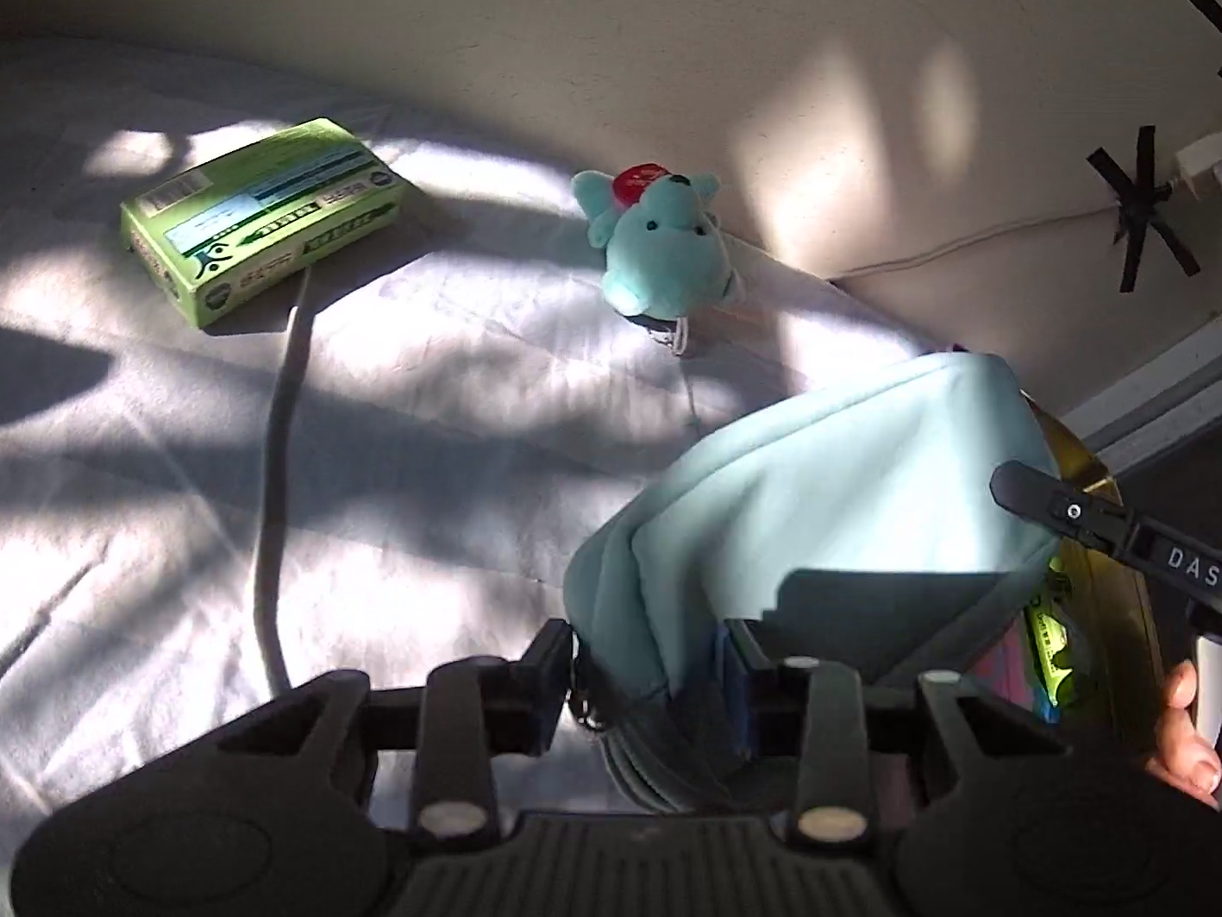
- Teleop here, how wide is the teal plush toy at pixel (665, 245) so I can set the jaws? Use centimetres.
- ~7.0 cm
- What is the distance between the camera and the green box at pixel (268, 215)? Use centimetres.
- ~22.6 cm
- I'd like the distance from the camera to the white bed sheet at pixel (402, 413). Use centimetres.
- ~25.4 cm
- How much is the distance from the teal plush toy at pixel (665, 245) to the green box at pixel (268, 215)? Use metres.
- ~0.204 m
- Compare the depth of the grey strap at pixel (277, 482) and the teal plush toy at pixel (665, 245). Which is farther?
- the teal plush toy
